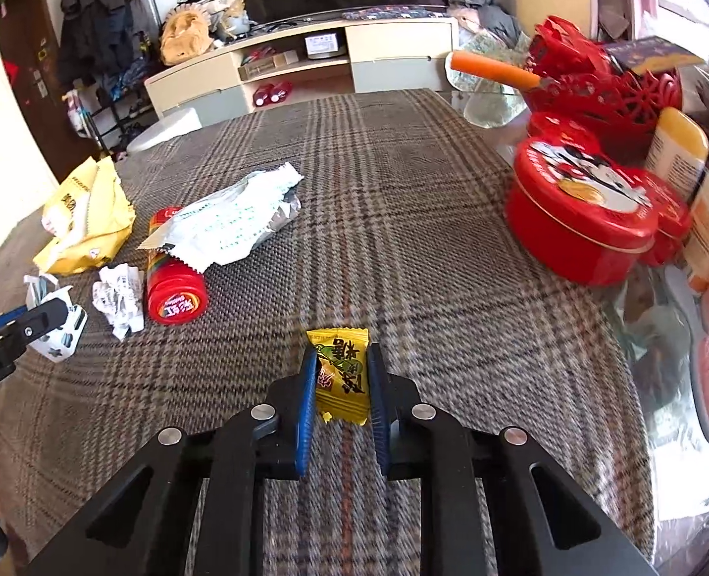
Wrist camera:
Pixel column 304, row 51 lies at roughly 44 in from the camera.
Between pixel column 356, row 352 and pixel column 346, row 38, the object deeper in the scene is pixel column 346, row 38.
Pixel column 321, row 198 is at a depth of 8 in.
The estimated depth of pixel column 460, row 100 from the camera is 44 in.
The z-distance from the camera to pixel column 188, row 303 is 6 in.
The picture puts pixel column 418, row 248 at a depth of 7 in.
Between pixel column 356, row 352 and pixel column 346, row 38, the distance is 53 in.
